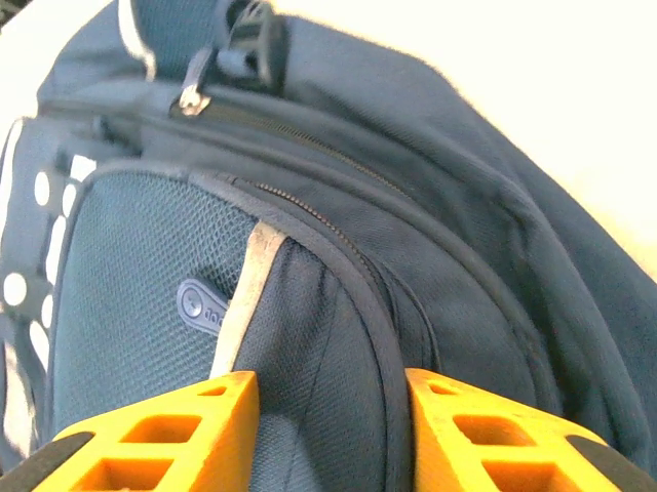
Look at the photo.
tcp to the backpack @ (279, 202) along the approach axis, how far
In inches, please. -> 1.0 inches in the pointing direction.
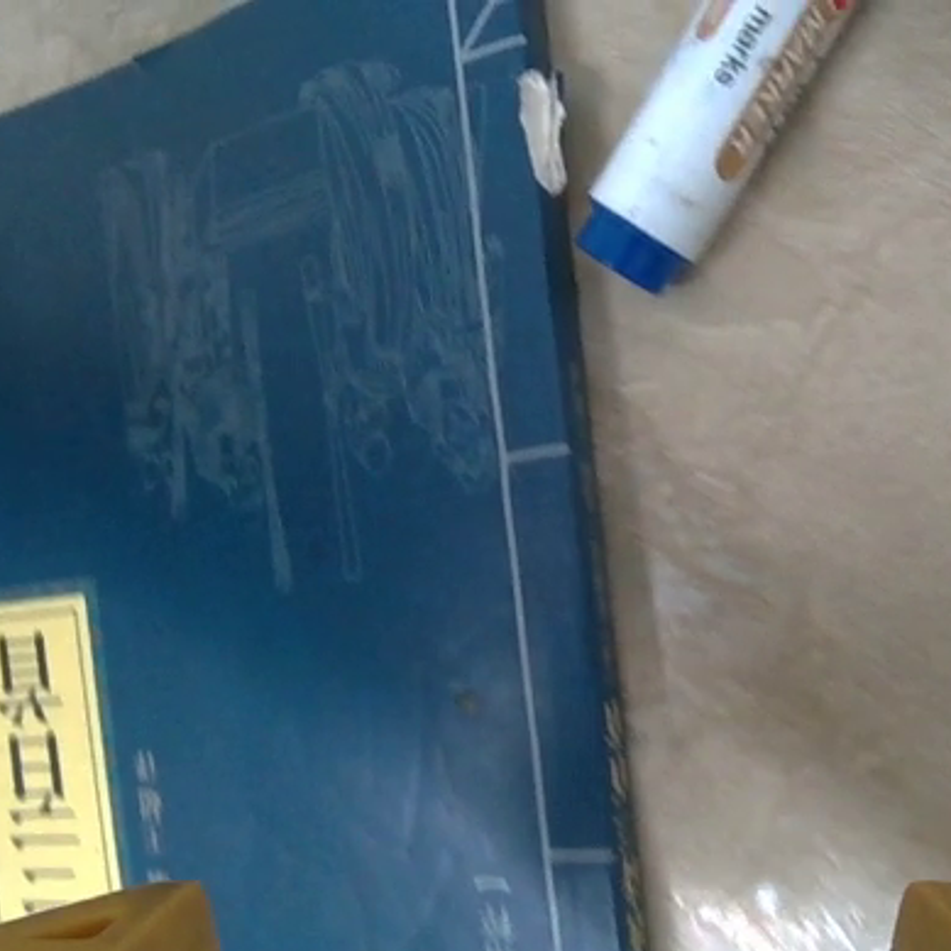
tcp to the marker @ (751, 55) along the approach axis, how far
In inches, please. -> 1.5 inches in the pointing direction.
